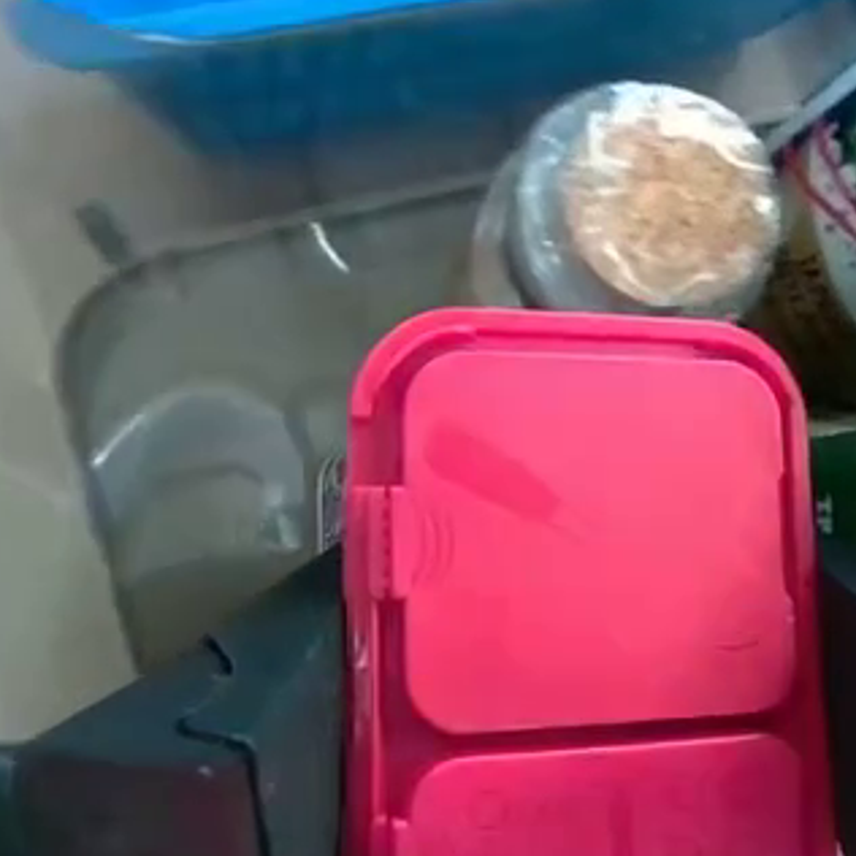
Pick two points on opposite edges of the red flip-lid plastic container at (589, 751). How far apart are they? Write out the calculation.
Actual size ≈ 4.3 cm
Edge pixels: (350, 610), (814, 610)
Apparent size = 814 - 350 = 464 px
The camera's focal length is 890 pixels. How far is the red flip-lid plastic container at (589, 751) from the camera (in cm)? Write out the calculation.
Distance from the camera = focal length × actual size / apparent size = 890 × 4.3 / 464 = 8.2 cm
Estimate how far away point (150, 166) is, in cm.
16.3
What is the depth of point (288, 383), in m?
0.16
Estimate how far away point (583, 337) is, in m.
0.09
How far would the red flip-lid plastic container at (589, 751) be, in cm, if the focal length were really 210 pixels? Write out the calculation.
Distance from the camera = focal length × actual size / apparent size = 210 × 4.3 / 464 = 1.9 cm
